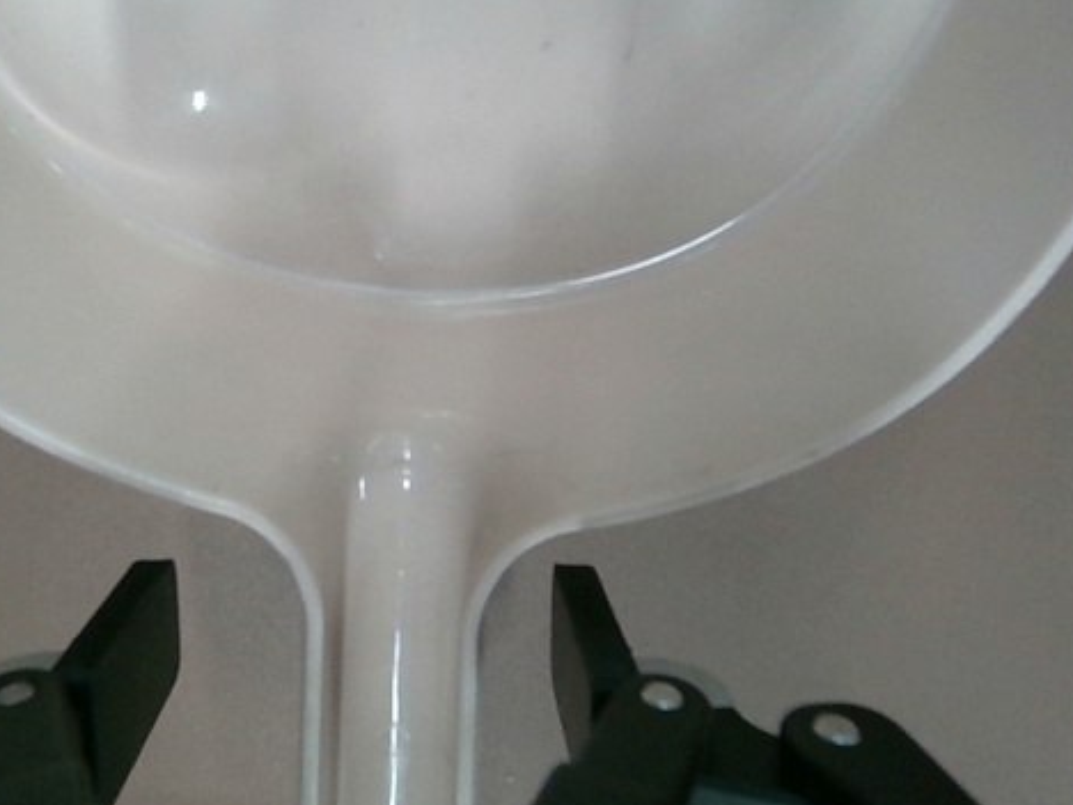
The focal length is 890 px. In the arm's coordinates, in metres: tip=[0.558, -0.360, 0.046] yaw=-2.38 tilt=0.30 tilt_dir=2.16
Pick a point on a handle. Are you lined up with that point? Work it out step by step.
Handle: at (400, 702)
Spot straight below the gripper: (361, 634)
Offset right in the image ≈ 0.008 m
Offset up in the image ≈ 0.004 m
Image right, in the arm's axes = (cos(yaw), sin(yaw)) = (cos(-2.38), sin(-2.38)) = (-0.724, -0.690)
Image up, in the arm's axes = (-sin(yaw), cos(yaw)) = (0.690, -0.724)
Move = offset right · image right + offset up · image up = 0.008 · (-0.724, -0.690) + 0.004 · (0.690, -0.724) = (-0.003, -0.008) m
Target = tip + move = (0.558, -0.360) + (-0.003, -0.008) = (0.555, -0.368) m
Distance to move = √((-0.003)² + (-0.008)²) = 0.009 m
Lined up (within 0.02 m)? 0.009 < 0.02, so yes
